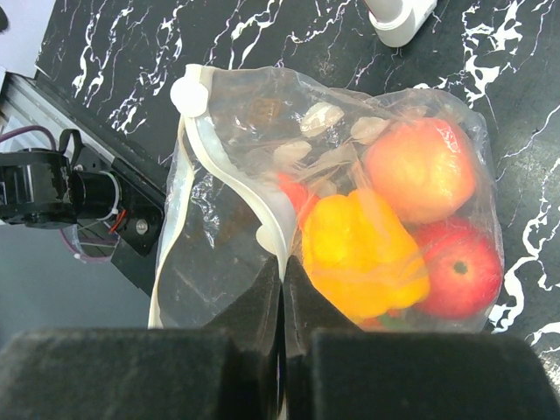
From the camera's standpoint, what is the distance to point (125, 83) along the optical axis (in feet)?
1.691

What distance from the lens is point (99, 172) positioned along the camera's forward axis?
491 mm

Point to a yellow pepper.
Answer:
(361, 249)

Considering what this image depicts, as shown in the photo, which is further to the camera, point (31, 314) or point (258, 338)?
point (31, 314)

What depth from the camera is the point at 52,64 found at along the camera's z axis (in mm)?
593

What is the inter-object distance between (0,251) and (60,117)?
276mm

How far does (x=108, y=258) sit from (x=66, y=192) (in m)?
0.143

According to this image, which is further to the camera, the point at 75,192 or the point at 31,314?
the point at 31,314

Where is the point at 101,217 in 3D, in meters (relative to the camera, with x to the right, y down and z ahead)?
(-0.229, 0.010, 0.490)

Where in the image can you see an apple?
(462,271)

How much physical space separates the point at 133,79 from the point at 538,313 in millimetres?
521

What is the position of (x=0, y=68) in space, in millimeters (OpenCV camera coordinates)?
(-460, -233, 628)

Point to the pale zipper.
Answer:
(208, 157)

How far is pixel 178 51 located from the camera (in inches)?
18.48

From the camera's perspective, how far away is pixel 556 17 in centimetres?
28.7

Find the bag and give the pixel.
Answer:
(221, 184)

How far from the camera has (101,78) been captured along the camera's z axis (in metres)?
0.539

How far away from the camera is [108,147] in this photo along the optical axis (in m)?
0.532

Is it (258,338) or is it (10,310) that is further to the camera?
(10,310)

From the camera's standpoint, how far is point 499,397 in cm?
3.0
